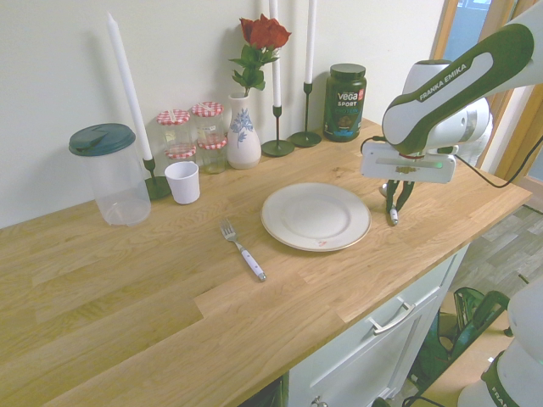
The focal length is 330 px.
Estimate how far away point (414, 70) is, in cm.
61.8
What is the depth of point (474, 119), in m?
0.551
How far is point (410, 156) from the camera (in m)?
0.706
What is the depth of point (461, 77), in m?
0.446
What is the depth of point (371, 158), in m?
0.734
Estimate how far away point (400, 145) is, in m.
0.562
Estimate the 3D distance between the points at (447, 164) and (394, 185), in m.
0.115
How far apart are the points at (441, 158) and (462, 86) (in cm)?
27.7
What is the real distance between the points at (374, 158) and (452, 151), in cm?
15.2
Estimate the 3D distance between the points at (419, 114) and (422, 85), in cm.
13.3
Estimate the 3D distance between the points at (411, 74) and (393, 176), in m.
0.222
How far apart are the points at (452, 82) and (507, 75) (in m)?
0.068
